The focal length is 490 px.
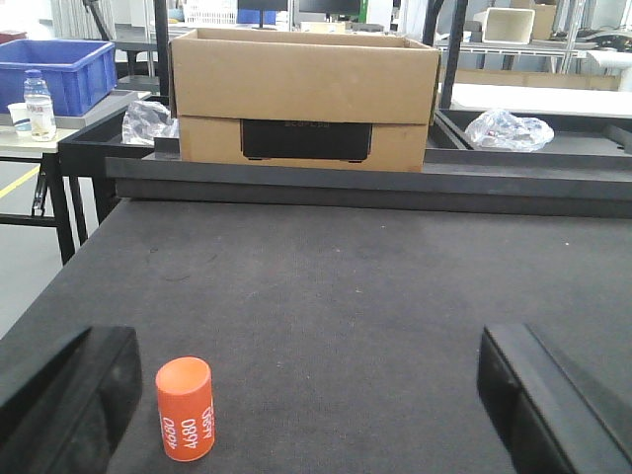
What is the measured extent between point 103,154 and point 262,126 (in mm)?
608

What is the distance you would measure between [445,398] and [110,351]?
1.586 feet

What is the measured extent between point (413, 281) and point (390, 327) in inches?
4.57

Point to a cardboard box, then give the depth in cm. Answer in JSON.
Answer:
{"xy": [304, 99], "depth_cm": 86.5}

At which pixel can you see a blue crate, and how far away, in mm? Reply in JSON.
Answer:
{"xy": [54, 70], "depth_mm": 1403}

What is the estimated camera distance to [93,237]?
2.663 feet

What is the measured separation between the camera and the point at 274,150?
35.83 inches

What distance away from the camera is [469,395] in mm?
518

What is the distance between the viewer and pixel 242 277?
702 mm

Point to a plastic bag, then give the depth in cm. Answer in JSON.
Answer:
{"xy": [508, 129], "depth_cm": 163.1}

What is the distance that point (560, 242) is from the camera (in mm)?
846

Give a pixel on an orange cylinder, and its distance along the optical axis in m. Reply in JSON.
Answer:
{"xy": [186, 407], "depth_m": 0.404}

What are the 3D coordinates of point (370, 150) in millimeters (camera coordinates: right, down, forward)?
(122, -124, 921)

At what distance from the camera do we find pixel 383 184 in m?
0.910

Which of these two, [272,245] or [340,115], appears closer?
[272,245]

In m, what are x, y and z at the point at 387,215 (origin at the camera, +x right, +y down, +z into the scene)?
(0.152, -0.001, 0.909)

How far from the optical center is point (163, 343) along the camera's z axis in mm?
572

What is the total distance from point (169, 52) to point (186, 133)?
0.139 meters

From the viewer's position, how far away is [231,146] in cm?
90.2

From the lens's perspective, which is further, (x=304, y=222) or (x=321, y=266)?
(x=304, y=222)

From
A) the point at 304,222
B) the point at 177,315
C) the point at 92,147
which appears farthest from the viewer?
the point at 92,147
